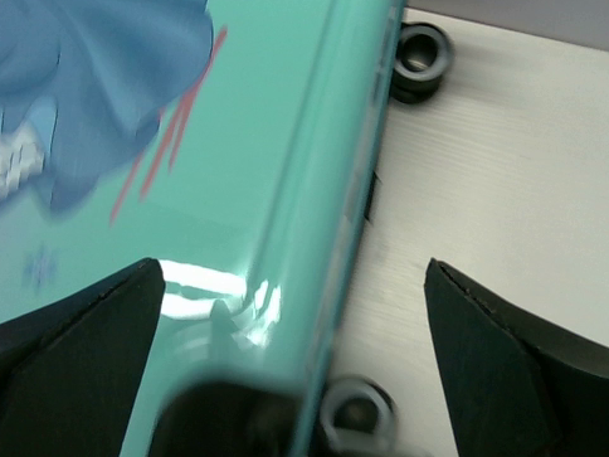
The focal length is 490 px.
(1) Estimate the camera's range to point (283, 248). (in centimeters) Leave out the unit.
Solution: 19.5
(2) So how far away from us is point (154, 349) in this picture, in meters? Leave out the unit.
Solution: 0.188
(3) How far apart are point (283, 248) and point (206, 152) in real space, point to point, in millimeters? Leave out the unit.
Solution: 53
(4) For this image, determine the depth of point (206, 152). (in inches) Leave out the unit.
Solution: 8.2
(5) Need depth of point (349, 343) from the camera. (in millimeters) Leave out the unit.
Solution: 388
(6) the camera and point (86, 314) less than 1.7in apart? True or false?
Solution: false
